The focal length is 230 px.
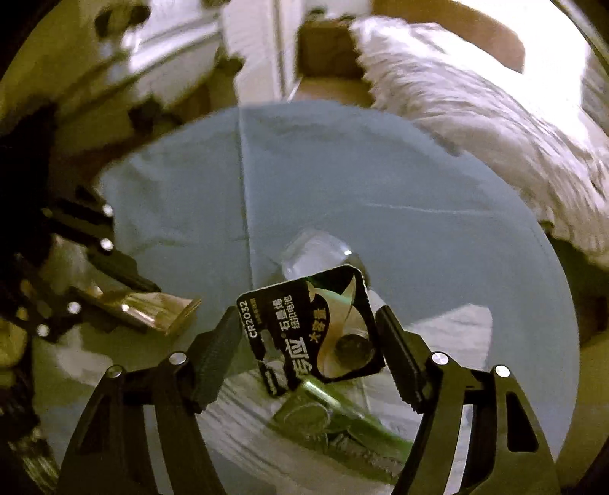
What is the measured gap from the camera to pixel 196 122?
0.792 feet

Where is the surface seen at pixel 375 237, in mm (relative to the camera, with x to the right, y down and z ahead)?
(48, -12, 161)

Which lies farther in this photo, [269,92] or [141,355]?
[269,92]

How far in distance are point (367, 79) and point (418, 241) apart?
1.29m

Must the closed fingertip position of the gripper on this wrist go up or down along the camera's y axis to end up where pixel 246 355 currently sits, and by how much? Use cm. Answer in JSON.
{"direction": "down", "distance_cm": 2.3}

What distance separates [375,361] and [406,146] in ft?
0.65

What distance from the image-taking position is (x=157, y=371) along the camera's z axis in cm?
6.2

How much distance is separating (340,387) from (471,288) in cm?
11.3

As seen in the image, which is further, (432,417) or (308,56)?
(308,56)

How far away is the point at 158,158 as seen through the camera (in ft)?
0.71

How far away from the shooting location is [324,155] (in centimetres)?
20.0

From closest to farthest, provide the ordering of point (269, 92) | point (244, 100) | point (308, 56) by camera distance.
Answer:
1. point (244, 100)
2. point (269, 92)
3. point (308, 56)

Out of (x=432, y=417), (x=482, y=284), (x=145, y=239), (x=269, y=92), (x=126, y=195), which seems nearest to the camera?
(x=432, y=417)

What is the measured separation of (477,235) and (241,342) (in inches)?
7.57

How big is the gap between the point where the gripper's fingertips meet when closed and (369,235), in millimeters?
73

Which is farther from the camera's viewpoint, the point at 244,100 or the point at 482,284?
the point at 244,100

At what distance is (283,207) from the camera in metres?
0.18

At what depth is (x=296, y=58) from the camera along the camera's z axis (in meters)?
1.34

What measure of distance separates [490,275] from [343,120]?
0.21 meters

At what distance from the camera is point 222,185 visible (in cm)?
19.0

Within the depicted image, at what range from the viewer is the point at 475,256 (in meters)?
0.15

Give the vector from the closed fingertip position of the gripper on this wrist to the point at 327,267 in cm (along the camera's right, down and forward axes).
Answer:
(1.2, -2.8, 2.2)

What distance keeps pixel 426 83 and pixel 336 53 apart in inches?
50.71

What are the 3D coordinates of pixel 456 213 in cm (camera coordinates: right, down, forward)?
(12.4, -3.4, 16.7)

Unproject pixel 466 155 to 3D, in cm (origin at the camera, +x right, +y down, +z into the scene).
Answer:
(17.3, -10.7, 19.7)

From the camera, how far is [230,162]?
202mm

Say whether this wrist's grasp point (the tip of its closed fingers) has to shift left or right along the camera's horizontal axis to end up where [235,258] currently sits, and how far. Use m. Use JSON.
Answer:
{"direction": "left", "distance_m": 0.050}
